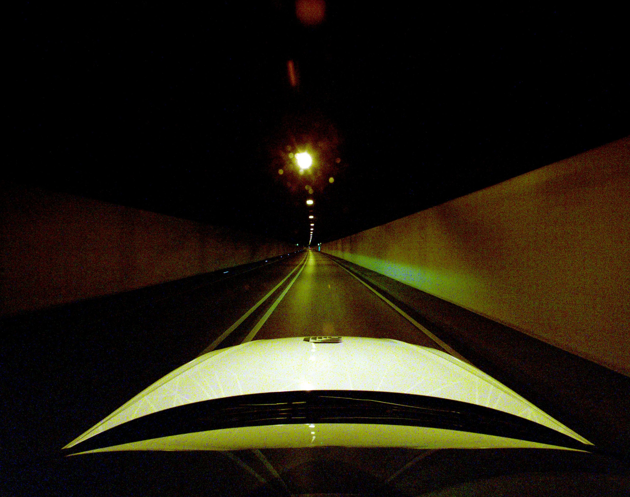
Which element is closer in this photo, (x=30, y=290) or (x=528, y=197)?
(x=528, y=197)

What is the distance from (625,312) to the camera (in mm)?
2561

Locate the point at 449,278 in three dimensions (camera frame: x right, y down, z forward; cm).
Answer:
(333, 79, 603)

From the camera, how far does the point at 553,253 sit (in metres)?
3.37

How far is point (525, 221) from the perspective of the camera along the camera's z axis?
3.85 meters

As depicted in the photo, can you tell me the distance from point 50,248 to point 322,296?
265 inches

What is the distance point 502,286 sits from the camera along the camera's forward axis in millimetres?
4292

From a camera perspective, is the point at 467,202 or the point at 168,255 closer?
the point at 467,202

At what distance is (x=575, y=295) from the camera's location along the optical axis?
306 cm

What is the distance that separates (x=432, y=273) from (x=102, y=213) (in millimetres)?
9650

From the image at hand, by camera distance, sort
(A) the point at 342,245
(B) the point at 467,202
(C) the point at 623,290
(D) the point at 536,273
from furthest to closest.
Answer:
(A) the point at 342,245 > (B) the point at 467,202 > (D) the point at 536,273 > (C) the point at 623,290

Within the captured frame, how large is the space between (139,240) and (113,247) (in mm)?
1035

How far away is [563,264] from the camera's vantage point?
324 centimetres

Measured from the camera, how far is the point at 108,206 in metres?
6.87

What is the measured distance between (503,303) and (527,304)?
0.48 metres

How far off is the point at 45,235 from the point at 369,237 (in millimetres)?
13767

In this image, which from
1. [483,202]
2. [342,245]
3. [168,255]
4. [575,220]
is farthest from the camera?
[342,245]

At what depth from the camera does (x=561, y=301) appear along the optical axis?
127 inches

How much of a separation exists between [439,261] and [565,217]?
3.40 meters

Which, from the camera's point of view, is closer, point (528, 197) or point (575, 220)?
point (575, 220)

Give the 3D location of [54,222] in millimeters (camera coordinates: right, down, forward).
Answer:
(-6175, -562, 5502)

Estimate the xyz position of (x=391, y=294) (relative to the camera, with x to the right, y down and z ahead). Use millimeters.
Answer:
(2276, 1462, 7404)

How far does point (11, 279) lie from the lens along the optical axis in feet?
15.5
